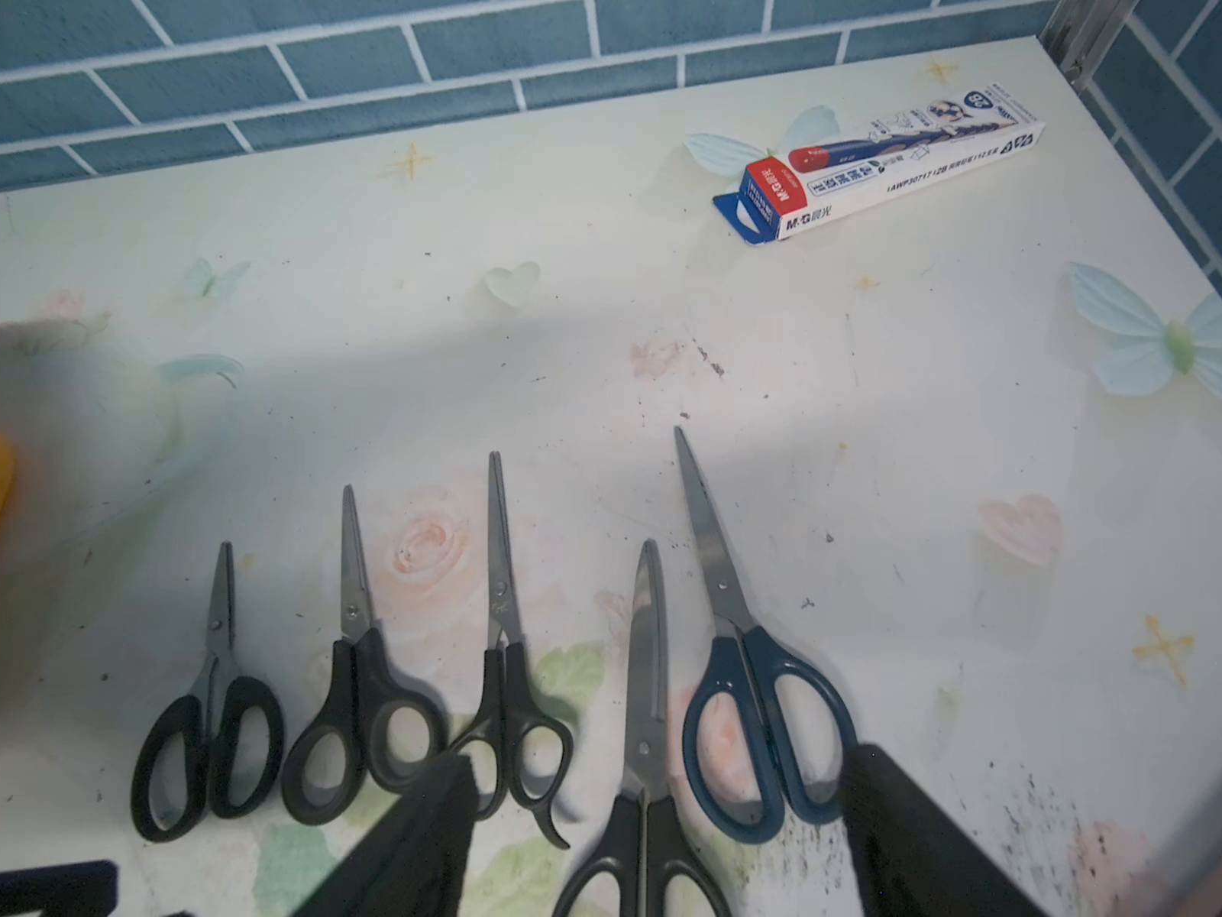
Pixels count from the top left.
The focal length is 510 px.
physical length of the box at pixel (862, 166) ... 20.9 cm
